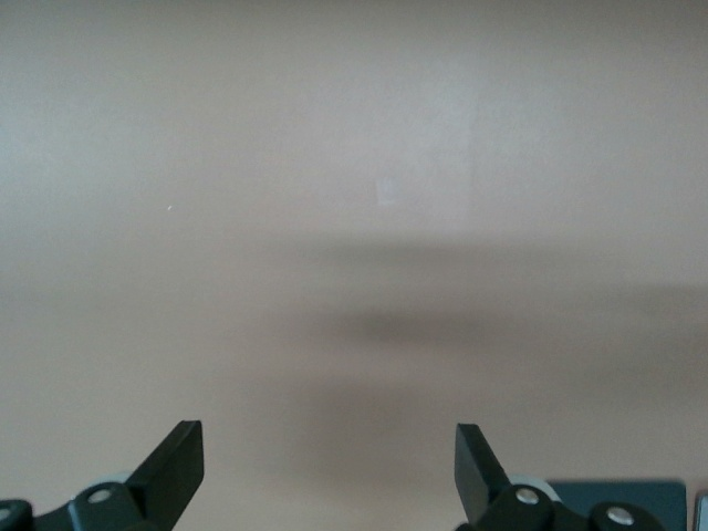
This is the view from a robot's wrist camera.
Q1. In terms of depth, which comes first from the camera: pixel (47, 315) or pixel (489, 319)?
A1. pixel (489, 319)

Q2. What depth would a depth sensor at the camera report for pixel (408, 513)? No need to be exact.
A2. 23 in

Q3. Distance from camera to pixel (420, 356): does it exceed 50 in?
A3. no

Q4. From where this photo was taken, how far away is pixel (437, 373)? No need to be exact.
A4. 21 in

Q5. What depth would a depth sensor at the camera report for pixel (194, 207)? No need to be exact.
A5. 21 in

